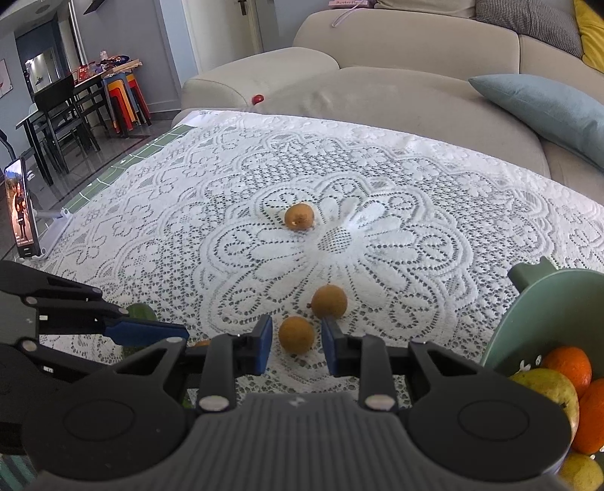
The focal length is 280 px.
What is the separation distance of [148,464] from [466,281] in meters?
0.240

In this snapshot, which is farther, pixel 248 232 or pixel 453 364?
pixel 248 232

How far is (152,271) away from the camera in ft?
0.866

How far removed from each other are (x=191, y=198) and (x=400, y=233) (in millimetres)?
257

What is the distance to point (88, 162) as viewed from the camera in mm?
2045

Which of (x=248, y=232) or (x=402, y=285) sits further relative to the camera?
(x=248, y=232)

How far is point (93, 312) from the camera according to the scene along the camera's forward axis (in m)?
0.130

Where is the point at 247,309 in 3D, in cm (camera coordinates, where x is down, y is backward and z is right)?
(4.3, -21.9, -4.0)

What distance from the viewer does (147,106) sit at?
220.5 cm

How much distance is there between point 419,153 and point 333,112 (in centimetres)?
24.2

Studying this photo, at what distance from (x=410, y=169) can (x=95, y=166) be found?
8.348 ft

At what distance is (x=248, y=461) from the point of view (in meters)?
0.038

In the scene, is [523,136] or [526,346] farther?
[523,136]

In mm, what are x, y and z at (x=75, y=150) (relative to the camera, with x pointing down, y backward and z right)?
(-1315, -2592, -2817)

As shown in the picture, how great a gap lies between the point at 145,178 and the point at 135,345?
36.3cm

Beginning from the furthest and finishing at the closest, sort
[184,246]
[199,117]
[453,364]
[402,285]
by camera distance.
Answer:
[199,117]
[184,246]
[402,285]
[453,364]

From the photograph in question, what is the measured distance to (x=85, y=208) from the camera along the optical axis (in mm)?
398

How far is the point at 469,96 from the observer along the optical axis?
0.524m

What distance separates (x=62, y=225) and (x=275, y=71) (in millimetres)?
776

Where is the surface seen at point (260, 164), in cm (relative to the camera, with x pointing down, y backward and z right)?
(-12.7, -38.4, -5.2)

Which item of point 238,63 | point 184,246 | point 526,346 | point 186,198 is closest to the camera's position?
point 526,346

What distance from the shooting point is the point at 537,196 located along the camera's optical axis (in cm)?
27.3

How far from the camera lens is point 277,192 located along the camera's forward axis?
1.076 feet
